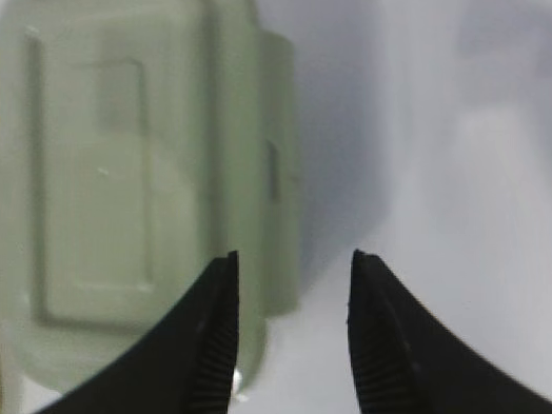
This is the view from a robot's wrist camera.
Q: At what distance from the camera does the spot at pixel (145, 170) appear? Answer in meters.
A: 0.158 m
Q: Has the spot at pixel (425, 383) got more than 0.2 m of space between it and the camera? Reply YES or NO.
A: NO
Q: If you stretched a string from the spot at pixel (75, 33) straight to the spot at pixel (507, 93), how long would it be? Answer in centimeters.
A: 14.5 cm
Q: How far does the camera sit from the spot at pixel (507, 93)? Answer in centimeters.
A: 17.4 cm
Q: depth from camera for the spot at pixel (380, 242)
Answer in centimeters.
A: 19.3 cm
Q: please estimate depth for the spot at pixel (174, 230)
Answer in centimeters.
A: 15.5 cm
